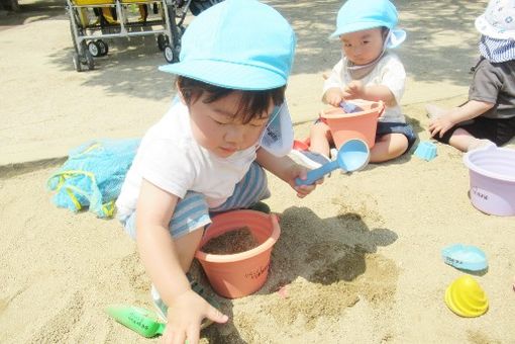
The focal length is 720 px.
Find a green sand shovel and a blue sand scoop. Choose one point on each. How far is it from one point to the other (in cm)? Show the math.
Green sand shovel: at (137, 320), depth ~ 137.8 cm
Blue sand scoop: at (343, 161), depth ~ 149.0 cm
Gap in the image plane ~ 50.8 cm
Depth gap = 149.0 - 137.8 = 11.2 cm
Straight-line distance = sqrt(gap in the image plane**2 + depth gap**2) = sqrt(50.8**2 + 11.2**2) = 52.0 cm
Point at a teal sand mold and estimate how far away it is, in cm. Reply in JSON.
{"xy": [465, 257], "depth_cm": 150.5}
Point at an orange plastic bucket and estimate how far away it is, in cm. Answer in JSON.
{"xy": [241, 263], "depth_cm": 137.3}
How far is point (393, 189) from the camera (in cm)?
181.6
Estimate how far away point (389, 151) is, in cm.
195.0
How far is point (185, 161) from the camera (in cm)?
133.5
